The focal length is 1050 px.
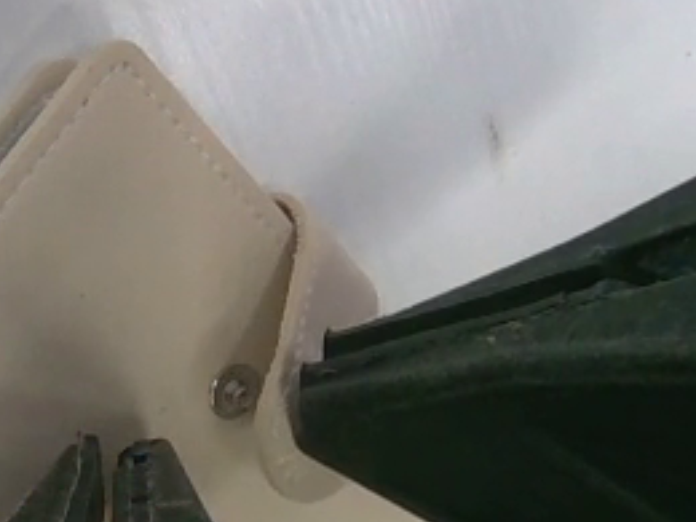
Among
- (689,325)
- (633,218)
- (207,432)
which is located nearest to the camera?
(689,325)

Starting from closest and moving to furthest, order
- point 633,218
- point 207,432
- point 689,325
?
point 689,325, point 633,218, point 207,432

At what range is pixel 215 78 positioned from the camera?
0.164m

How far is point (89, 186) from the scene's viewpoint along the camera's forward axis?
0.137 m

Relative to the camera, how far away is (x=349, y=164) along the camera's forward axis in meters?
0.185

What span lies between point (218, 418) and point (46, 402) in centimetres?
2.9

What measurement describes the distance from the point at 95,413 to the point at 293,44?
0.228 feet

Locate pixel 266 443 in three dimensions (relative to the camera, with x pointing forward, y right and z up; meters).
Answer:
(0.149, -0.012, -0.026)

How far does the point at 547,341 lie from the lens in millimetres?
113

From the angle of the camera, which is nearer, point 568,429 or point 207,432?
point 568,429

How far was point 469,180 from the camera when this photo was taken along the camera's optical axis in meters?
0.207

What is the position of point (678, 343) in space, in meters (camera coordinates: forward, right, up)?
(0.098, 0.029, -0.008)

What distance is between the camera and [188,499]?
4.47 inches

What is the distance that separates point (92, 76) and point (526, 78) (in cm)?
10.3

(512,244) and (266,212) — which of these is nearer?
(266,212)

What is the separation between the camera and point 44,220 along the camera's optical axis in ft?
0.437

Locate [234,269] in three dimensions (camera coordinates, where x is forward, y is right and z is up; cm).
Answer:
(15.5, -1.7, -0.1)

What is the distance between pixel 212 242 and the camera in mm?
151

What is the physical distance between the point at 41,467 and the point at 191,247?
1.48 inches

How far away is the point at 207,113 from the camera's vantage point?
0.537 ft

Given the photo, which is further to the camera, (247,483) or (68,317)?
(247,483)

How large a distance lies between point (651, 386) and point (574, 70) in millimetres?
129

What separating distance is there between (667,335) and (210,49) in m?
0.089
